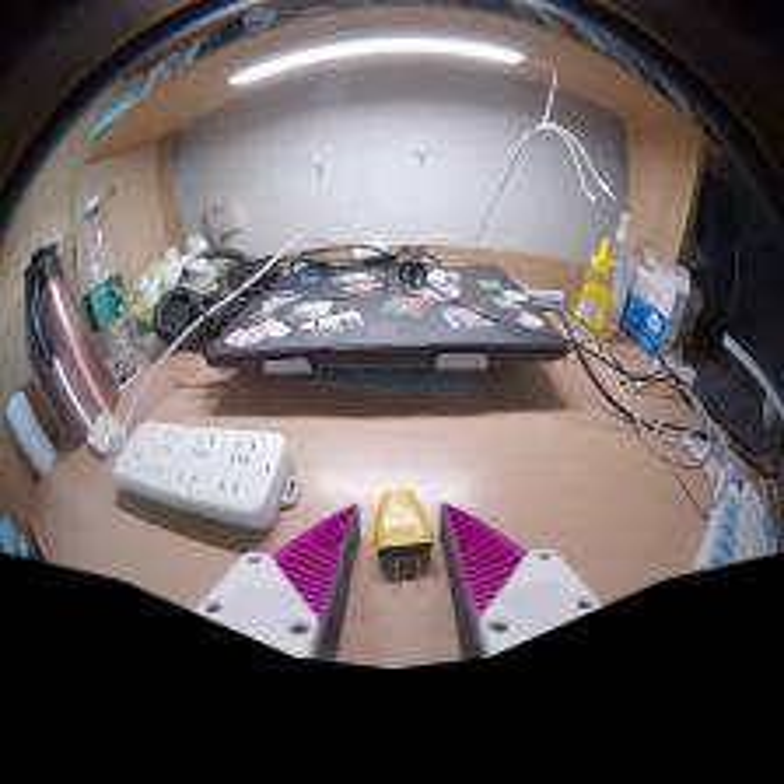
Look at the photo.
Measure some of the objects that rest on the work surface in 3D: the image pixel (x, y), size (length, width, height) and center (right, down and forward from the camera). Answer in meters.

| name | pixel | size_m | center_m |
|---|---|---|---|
| white power strip | [225, 474] | [0.185, 0.074, 0.031] | [-0.163, 0.067, 0.205] |

